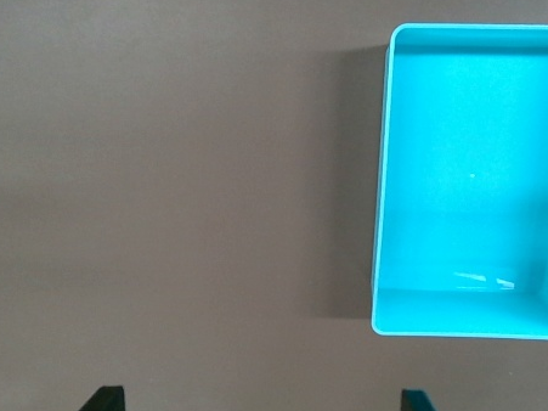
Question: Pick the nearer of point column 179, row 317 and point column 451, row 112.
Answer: Point column 451, row 112 is in front.

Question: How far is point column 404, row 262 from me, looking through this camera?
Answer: The depth is 59.3 cm.

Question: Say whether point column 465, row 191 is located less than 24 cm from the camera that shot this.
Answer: No

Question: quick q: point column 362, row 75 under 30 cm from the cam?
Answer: No

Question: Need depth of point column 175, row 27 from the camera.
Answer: Roughly 54.8 cm from the viewpoint.

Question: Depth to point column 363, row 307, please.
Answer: I'd estimate 61.3 cm.

